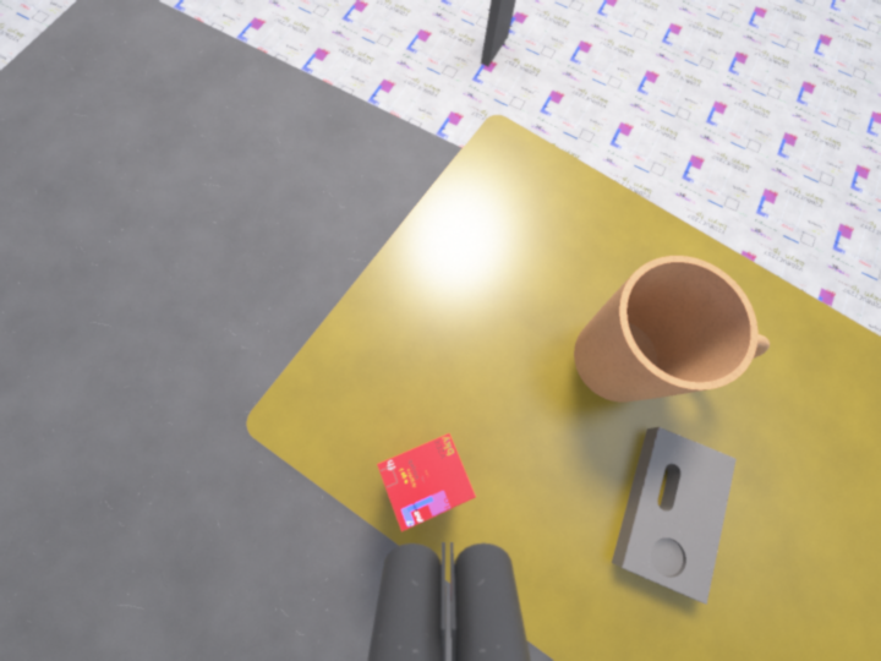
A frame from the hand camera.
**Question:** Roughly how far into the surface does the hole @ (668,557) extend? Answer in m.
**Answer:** About 0.005 metres

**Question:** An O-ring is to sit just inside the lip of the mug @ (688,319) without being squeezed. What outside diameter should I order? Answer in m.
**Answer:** About 0.084 metres

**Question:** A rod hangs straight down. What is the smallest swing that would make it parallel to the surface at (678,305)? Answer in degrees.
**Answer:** About 4°

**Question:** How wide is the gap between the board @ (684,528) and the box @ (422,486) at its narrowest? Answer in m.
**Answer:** About 0.133 metres

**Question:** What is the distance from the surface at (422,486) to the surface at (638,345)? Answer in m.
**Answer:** About 0.253 metres

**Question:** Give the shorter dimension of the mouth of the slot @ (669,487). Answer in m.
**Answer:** About 0.013 metres

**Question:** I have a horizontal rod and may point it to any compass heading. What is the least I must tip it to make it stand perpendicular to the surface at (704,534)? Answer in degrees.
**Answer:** About 90°

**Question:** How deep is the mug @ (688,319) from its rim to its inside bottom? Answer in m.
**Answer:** About 0.107 metres

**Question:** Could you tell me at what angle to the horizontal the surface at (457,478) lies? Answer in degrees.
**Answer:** About 0°

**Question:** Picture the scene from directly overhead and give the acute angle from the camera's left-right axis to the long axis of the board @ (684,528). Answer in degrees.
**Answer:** About 68°

